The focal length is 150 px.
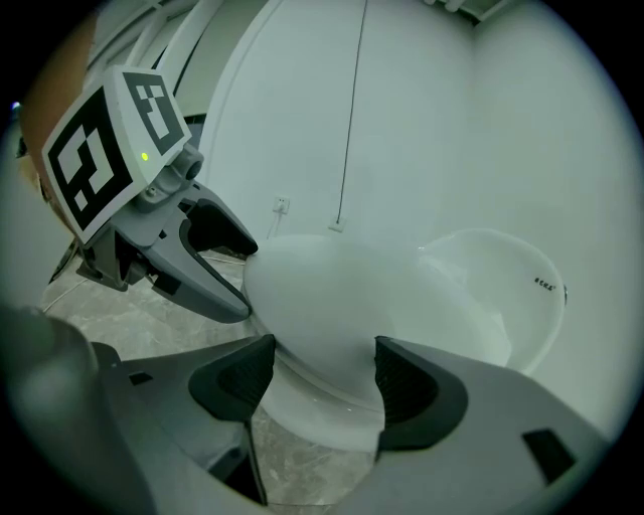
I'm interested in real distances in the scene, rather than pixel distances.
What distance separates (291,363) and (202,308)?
0.072m

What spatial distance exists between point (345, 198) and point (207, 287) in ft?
2.808

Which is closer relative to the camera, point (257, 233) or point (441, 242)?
point (441, 242)

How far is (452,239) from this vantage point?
37.2 cm

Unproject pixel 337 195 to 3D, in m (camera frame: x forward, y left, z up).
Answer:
(0.824, -0.087, 0.360)

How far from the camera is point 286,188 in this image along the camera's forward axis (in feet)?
2.672

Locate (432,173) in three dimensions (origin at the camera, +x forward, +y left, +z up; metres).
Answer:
(0.732, -0.666, 0.518)

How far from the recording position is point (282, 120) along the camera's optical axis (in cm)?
64.8

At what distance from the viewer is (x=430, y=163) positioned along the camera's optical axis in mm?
708

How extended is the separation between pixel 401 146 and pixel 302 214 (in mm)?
707

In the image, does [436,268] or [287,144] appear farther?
[287,144]

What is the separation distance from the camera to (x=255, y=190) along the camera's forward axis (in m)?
0.821

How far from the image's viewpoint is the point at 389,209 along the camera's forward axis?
84.6cm

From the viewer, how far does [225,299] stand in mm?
93

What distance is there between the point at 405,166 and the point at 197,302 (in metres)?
1.022

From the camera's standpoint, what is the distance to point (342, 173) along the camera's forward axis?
77.1 cm
